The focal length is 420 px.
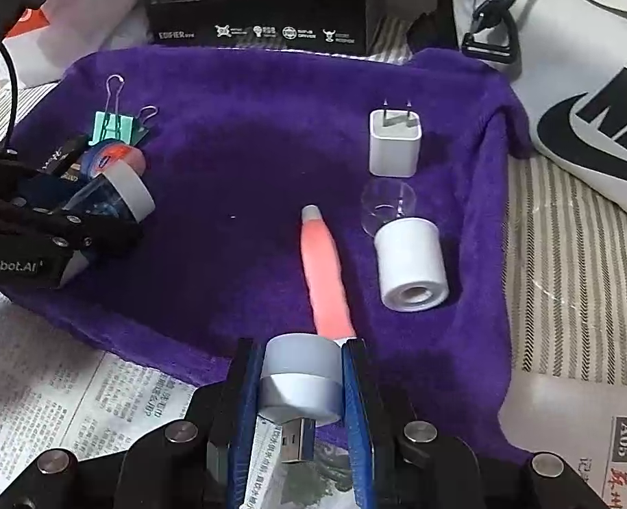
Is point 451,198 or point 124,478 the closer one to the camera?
point 124,478

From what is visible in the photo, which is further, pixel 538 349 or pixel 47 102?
pixel 47 102

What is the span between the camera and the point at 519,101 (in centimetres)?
21.0

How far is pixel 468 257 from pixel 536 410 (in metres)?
0.074

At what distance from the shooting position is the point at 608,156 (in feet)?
0.615

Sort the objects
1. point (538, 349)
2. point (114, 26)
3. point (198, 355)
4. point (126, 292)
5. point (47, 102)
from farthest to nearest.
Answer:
point (114, 26) → point (47, 102) → point (126, 292) → point (538, 349) → point (198, 355)

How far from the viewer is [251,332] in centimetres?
18.5

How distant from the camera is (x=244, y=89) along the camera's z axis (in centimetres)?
27.8

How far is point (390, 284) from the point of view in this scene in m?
0.168

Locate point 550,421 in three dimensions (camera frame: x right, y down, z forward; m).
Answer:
(0.101, 0.071, 0.149)

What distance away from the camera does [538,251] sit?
0.203m

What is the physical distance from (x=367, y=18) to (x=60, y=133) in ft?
0.851

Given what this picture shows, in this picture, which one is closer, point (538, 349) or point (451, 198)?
point (538, 349)

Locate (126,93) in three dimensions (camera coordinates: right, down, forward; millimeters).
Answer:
(-151, -130, 300)

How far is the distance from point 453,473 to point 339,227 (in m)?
0.158

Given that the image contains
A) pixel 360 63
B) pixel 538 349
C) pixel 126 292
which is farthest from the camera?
pixel 360 63

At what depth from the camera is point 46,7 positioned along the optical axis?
264 mm

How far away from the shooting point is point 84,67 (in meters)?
0.293

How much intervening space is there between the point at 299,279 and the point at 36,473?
5.89 inches

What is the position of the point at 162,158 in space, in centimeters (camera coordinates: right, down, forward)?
(-9.8, -6.2, 25.7)

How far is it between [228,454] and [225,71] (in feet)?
0.879

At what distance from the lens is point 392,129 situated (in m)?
0.214

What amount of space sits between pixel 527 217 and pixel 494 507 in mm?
186
